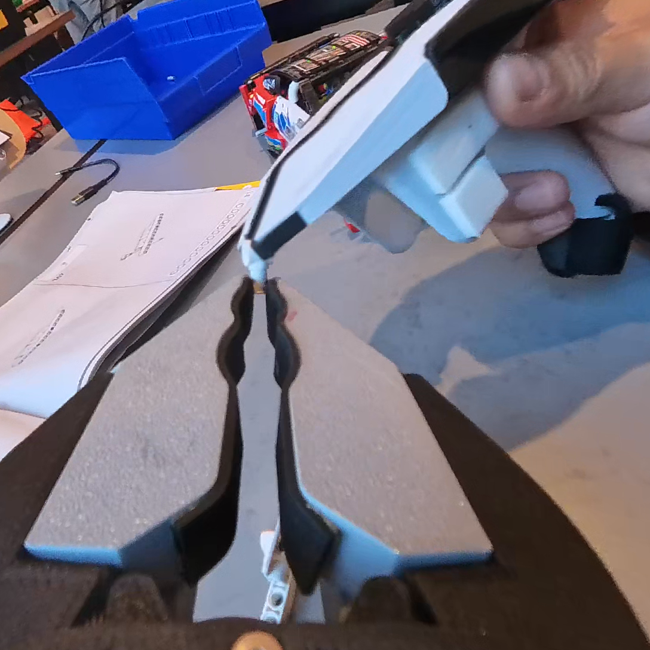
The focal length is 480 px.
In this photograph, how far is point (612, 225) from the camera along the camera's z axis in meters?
0.214

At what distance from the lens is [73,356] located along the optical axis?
27.2 centimetres

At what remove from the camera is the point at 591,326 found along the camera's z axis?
9.17 inches

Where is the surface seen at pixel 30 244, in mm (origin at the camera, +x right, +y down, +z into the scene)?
(-319, -87, 478)

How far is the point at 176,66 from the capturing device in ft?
2.437

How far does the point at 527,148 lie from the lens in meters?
0.189

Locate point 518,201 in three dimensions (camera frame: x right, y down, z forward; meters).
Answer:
(0.072, -0.048, 0.199)

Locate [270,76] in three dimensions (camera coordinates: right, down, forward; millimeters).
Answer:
(-52, -219, 422)

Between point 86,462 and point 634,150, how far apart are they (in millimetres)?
209

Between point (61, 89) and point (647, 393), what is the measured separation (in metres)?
0.716

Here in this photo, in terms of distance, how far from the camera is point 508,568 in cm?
6.6

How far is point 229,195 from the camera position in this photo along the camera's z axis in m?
0.423

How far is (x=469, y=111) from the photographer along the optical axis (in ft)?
0.497

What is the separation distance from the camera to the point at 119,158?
578 millimetres
